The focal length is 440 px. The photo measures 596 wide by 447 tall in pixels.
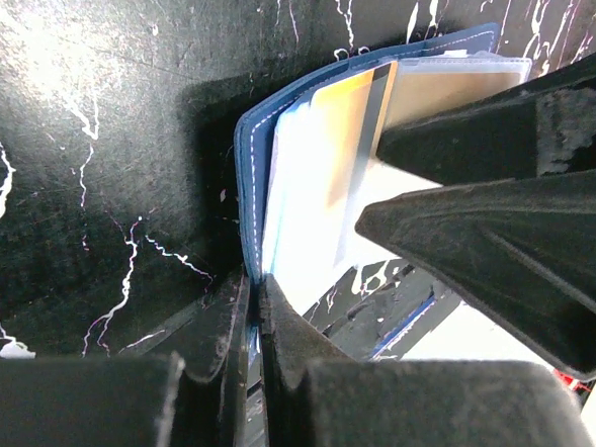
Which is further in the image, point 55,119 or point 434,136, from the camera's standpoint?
point 434,136

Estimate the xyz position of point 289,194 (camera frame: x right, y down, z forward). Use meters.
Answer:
(-0.003, -0.009, 0.133)

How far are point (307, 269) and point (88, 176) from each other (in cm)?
9.3

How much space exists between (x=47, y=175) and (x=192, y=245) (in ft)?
0.17

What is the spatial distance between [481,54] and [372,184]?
7.1cm

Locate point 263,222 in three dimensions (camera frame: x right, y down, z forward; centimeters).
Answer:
(-1.0, 0.0, 12.6)

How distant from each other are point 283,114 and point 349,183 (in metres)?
0.06

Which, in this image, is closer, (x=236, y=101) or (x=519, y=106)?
(x=236, y=101)

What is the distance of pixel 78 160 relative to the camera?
0.09 m

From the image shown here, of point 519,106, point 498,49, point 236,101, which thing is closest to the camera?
point 236,101

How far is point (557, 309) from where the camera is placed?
0.14m

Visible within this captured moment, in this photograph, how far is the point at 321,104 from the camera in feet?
0.42

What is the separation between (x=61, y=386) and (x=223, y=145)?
9.9 cm

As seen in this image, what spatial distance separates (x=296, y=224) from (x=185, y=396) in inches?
4.15

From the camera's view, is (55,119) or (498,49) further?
(498,49)

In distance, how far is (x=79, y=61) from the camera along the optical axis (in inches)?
3.29

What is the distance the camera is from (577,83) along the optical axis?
0.14m

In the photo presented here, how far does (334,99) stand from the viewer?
5.20 inches

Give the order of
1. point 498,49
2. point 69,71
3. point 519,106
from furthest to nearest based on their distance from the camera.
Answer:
point 498,49 → point 519,106 → point 69,71

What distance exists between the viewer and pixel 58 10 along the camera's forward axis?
0.08 m

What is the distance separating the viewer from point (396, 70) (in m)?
0.15

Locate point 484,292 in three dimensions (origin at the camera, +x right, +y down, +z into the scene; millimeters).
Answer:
(58, 22, 143)

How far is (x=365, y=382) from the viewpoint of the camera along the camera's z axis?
3.3cm
